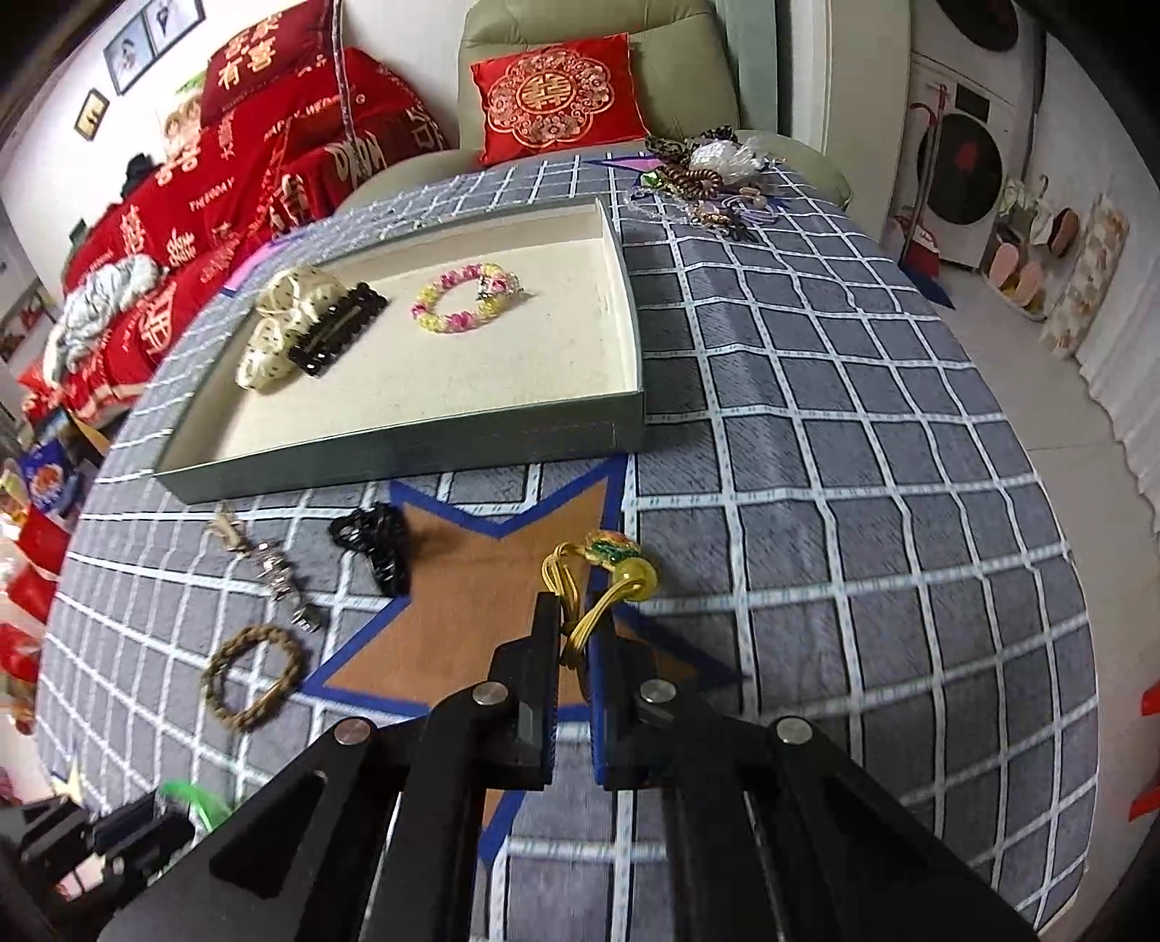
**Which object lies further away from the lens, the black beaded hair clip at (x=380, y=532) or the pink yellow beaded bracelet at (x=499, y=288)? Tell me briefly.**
The farther one is the pink yellow beaded bracelet.

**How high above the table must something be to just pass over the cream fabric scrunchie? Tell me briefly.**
It reaches 4.6 centimetres.

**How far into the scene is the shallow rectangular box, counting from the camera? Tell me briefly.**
21.3 centimetres from the camera.

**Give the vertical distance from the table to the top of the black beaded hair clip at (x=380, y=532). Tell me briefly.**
It reaches 2.2 centimetres.

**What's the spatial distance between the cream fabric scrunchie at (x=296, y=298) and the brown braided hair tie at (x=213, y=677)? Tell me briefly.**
The distance is about 25.5 centimetres.

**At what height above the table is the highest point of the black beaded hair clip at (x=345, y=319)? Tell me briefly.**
It reaches 2.3 centimetres.

